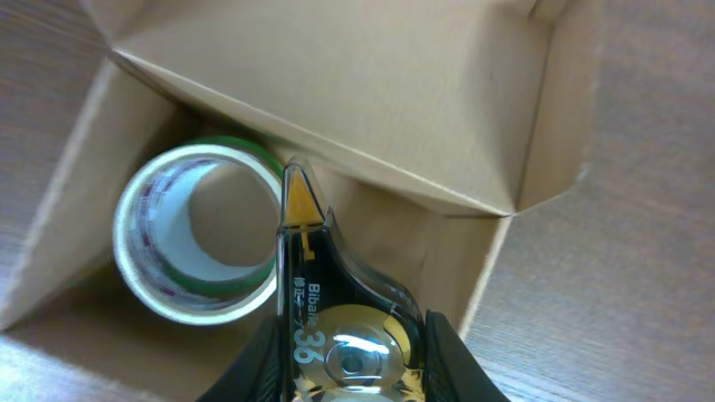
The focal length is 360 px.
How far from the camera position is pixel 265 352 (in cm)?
7.1

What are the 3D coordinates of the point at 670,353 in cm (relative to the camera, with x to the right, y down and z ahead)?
(23.0, 11.2, 26.1)

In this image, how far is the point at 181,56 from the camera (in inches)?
6.62

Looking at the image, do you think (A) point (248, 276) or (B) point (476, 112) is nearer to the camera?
(B) point (476, 112)

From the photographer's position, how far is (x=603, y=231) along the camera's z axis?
0.863ft

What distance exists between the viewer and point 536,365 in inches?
10.19

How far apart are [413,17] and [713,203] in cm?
26.7

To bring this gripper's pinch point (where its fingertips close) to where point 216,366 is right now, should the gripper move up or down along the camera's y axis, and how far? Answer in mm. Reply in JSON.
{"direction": "down", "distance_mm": 68}

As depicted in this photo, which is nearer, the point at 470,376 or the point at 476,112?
the point at 470,376

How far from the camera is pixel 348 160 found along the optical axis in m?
0.197

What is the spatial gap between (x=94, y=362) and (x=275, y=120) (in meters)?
0.146

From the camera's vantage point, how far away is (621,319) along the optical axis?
0.857 feet

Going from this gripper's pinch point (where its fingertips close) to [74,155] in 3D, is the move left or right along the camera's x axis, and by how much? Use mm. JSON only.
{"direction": "left", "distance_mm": 122}

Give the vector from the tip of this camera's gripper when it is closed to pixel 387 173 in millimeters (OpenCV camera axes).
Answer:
(17, -48, 94)

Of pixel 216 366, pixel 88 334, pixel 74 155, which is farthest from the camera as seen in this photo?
pixel 216 366

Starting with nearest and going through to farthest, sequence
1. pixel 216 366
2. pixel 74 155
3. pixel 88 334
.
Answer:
pixel 74 155, pixel 88 334, pixel 216 366

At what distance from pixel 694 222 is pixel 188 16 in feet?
1.176

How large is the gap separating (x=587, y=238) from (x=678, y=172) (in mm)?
85

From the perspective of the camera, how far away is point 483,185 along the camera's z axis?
171 mm

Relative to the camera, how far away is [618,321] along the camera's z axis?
10.28 inches

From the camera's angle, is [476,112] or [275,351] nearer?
[275,351]

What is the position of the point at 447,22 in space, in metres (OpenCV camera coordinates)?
(0.047, -0.090, 0.183)

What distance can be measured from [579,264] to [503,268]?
0.056 metres

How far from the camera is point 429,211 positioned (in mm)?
260

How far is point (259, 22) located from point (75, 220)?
0.427 feet

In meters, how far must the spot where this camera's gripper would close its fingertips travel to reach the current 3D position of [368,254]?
0.164

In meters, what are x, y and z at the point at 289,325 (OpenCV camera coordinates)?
(-0.015, 0.029, 0.082)
